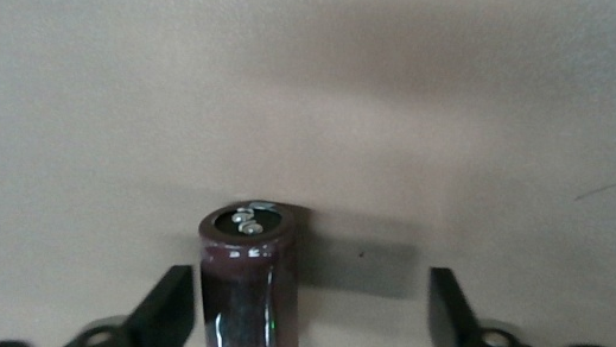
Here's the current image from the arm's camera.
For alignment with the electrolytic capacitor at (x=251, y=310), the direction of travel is left.
